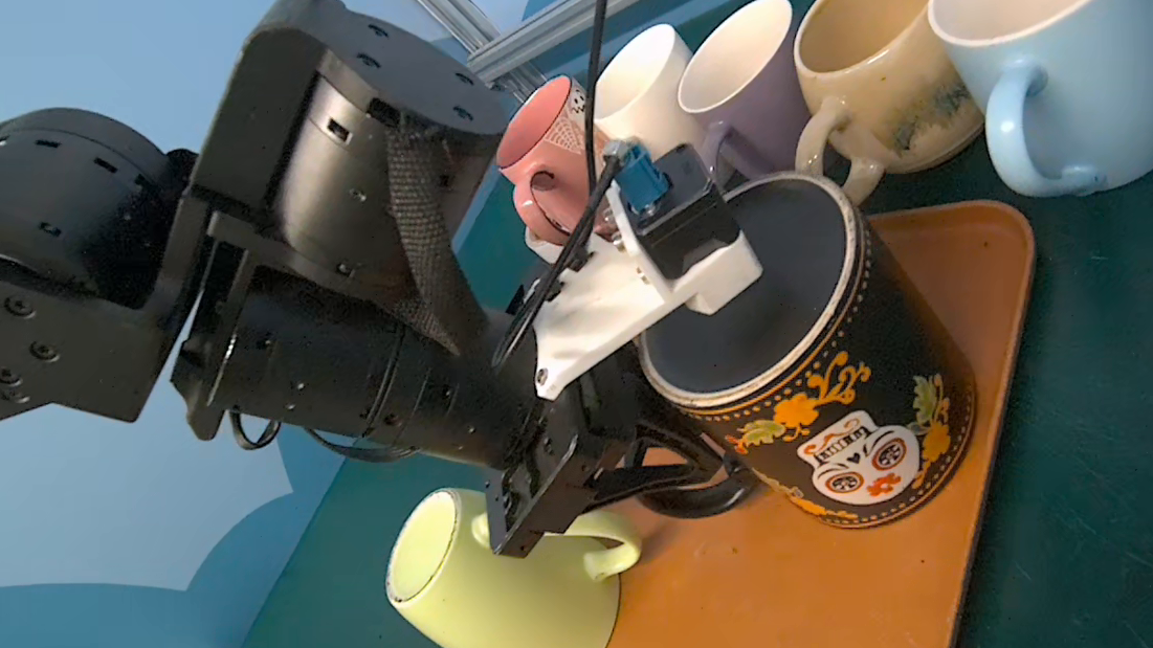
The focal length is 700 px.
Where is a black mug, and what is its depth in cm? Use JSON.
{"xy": [849, 406], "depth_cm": 25.3}
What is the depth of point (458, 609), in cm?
33.8
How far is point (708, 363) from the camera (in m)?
0.261
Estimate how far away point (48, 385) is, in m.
0.211
